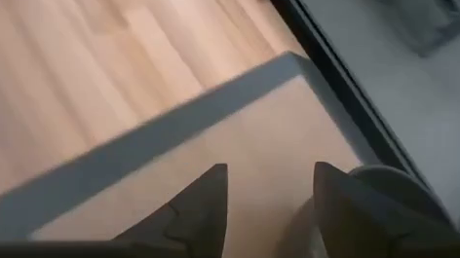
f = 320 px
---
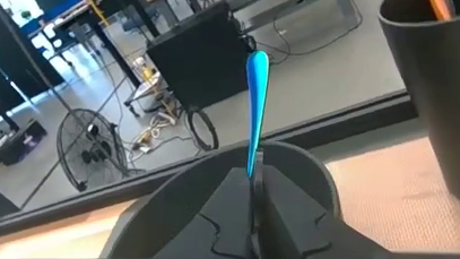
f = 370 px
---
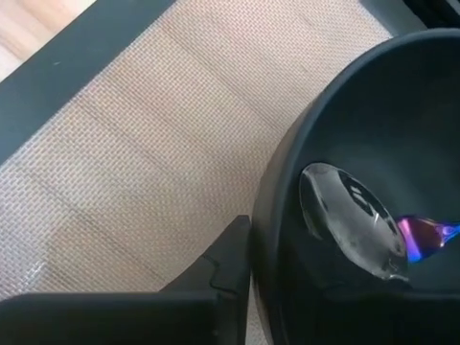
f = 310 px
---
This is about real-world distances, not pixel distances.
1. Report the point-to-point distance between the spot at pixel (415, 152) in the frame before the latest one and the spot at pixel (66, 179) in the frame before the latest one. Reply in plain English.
The distance of the spot at pixel (415, 152) in the frame before the latest one from the spot at pixel (66, 179) in the frame before the latest one is about 9.8 ft.
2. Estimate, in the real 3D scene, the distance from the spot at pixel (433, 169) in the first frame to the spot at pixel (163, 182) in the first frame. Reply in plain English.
The spot at pixel (433, 169) in the first frame and the spot at pixel (163, 182) in the first frame are 6.8 ft apart.
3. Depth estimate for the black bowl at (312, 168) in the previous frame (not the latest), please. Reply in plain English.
From the lens, the black bowl at (312, 168) in the previous frame (not the latest) is about 0.7 ft away.
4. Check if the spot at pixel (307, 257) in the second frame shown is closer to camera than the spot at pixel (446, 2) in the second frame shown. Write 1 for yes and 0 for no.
1
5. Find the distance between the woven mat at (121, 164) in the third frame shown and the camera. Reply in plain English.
Measured from the camera, the woven mat at (121, 164) in the third frame shown is 0.5 ft away.
